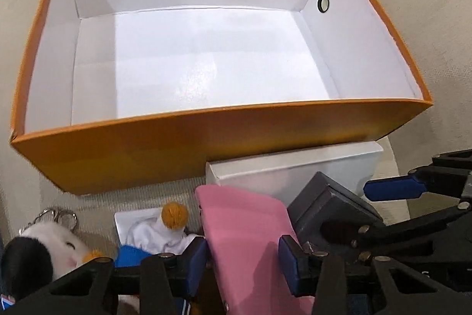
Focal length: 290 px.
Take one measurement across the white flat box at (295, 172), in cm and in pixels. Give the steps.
True span ≈ 3.3 cm
Edges: (292, 151), (298, 194)
Span in pixels = √((298 - 292)² + (194 - 151)²) = 43 px
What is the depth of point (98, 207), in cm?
20.9
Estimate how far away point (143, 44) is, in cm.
24.9
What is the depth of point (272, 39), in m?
0.296
